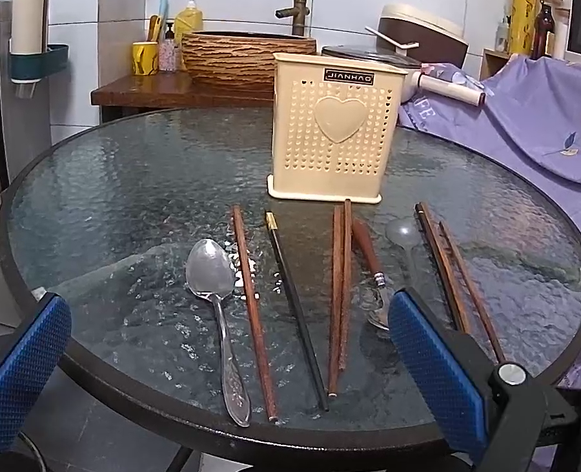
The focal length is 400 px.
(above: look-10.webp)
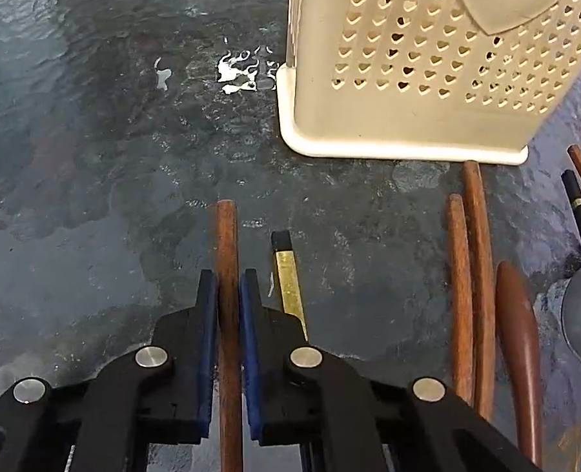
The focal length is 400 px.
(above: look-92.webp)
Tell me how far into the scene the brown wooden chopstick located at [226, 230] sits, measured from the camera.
around 5.5 in
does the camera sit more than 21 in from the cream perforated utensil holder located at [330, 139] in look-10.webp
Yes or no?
no
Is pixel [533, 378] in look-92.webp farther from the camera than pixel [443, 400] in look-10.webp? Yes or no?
yes
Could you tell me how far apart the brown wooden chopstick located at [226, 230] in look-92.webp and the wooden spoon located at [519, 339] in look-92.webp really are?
around 4.5 in
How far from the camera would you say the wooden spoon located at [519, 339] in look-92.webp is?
around 4.9 in
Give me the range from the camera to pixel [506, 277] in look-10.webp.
around 13.8 in
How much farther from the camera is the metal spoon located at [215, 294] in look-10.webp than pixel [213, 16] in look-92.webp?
2.8 in
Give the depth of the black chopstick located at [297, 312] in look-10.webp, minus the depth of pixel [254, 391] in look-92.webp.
8.1 in
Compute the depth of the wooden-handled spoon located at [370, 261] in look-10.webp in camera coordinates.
around 13.4 in
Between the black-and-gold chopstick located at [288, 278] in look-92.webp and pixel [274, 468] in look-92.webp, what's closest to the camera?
pixel [274, 468] in look-92.webp
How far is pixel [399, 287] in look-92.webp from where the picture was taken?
around 5.6 in
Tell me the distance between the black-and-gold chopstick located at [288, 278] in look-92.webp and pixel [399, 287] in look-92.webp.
around 1.7 in
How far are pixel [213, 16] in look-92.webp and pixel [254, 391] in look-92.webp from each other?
around 8.8 in
